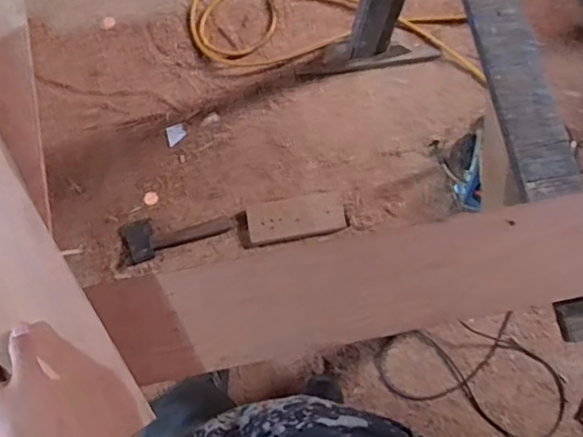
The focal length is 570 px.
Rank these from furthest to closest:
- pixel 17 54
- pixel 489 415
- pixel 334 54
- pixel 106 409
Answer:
pixel 334 54 > pixel 489 415 > pixel 17 54 > pixel 106 409

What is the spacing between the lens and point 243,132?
5.122 feet

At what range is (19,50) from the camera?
2.417ft

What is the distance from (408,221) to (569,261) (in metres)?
0.740

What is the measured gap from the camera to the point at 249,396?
4.454ft

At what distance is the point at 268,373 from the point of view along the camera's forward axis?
1.363m

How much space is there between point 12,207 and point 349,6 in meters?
1.267

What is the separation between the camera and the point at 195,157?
1.547 meters

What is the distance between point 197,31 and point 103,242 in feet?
2.123

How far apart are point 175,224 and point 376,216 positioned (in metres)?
0.521

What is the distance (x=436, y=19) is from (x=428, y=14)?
0.026m

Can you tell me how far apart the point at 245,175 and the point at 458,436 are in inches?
32.35

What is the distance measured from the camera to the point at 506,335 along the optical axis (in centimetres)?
141.3

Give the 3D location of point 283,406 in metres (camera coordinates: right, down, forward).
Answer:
(-0.009, 0.202, 0.623)

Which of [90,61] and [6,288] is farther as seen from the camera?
[90,61]

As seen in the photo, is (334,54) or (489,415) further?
(334,54)

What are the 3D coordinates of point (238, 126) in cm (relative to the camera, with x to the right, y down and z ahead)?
(-14.7, -25.3, 156.5)

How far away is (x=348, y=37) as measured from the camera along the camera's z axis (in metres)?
1.527

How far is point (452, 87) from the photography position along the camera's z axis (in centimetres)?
157.7

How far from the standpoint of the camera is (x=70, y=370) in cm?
57.6

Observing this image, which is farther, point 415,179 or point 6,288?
point 415,179

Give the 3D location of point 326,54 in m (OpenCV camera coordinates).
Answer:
(0.095, -0.446, 1.557)

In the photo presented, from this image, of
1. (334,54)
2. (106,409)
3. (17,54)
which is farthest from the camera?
(334,54)
